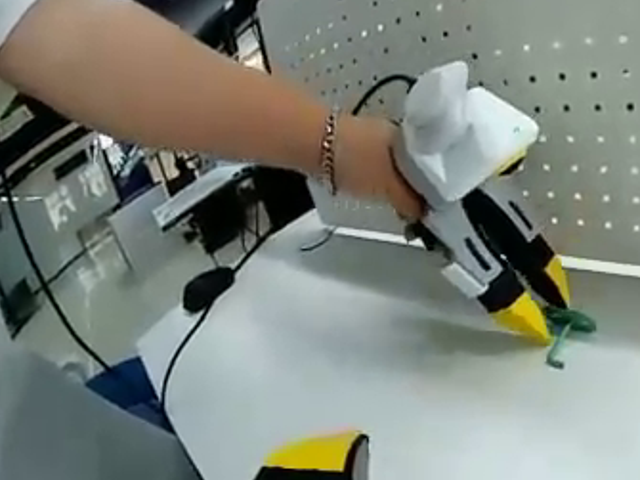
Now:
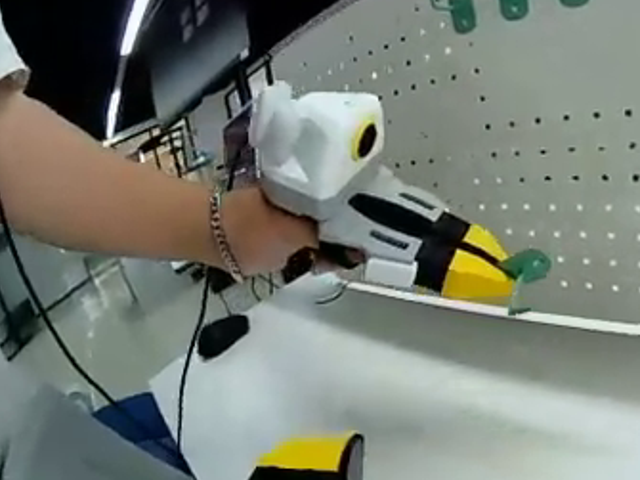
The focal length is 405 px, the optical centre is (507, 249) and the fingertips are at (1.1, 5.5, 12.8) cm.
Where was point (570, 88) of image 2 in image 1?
[561, 14]
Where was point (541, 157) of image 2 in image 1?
[531, 86]
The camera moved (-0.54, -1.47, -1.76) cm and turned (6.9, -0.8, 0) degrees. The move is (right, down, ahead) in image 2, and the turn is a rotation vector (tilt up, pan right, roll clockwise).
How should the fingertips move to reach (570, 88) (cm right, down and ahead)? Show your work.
In image 1: (561, 14)
Lens distortion: too large to triangulate
Depth ≈ 30.0 cm
Right of the camera ≈ 5.0 cm
Down from the camera ≈ -12.7 cm
Offset = (right, down, depth) - fingertips = (5.0, -12.7, 30.0) - (1.1, 5.5, 12.8) = (3.9, -18.2, 17.2) cm
Between the fingers? no
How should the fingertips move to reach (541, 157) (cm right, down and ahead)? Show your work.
In image 1: (531, 86)
Lens distortion: too large to triangulate
Depth ≈ 34.1 cm
Right of the camera ≈ 2.9 cm
Down from the camera ≈ -7.9 cm
Offset = (right, down, depth) - fingertips = (2.9, -7.9, 34.1) - (1.1, 5.5, 12.8) = (1.8, -13.4, 21.3) cm
Between the fingers? no
